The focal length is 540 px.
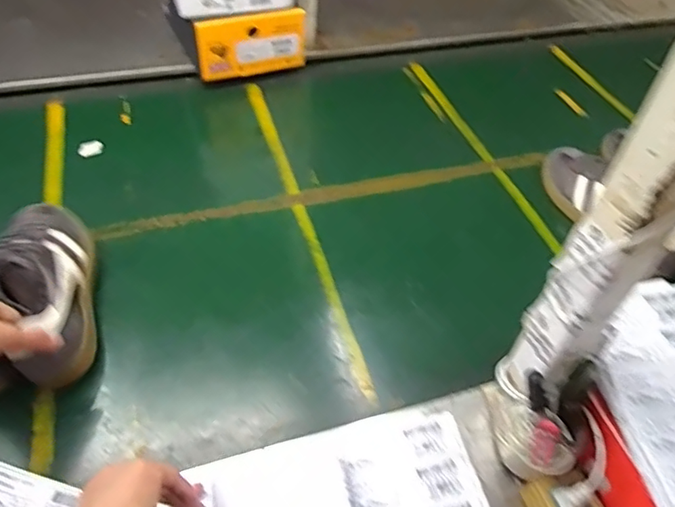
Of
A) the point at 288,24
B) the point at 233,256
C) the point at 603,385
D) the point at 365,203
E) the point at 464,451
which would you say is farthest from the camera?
the point at 288,24

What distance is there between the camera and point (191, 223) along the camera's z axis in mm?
774

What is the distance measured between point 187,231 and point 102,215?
5.85 inches

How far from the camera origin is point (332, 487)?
0.518 metres

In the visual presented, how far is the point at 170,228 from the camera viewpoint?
77.1 cm

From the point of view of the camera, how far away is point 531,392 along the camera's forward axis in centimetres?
47.5

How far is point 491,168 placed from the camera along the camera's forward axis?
2.942 feet

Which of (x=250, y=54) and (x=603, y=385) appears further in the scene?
(x=250, y=54)

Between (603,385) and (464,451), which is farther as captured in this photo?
(464,451)

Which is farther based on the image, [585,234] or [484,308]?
[484,308]

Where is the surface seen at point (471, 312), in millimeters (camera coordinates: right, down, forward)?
(223, 97, 900)

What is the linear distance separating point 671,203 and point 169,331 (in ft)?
1.793

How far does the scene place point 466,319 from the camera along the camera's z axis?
35.55 inches

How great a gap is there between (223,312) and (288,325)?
85 mm

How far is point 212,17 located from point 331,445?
765mm

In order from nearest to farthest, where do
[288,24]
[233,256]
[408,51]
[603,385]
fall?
[603,385], [233,256], [288,24], [408,51]

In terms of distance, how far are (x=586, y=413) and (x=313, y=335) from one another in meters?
0.317

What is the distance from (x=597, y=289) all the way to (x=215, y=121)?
33.84 inches

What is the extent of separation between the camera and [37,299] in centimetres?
60.6

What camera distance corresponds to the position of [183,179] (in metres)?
1.099

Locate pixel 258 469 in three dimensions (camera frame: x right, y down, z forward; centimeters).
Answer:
(-7.8, 21.1, 52.9)

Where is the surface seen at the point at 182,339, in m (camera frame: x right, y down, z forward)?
(-0.191, 0.105, 0.664)

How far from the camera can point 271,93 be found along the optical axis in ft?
3.577
